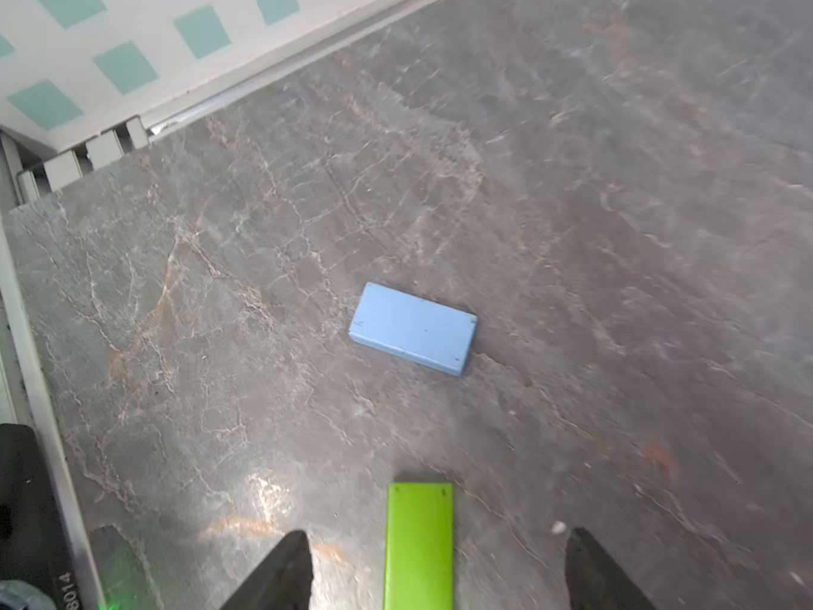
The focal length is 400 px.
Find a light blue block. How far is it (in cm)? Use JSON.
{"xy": [402, 324], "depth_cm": 20.4}
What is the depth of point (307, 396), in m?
0.211
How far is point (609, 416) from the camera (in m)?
0.203
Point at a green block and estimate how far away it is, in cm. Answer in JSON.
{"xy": [419, 531], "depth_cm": 17.8}
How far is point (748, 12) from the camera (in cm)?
27.3
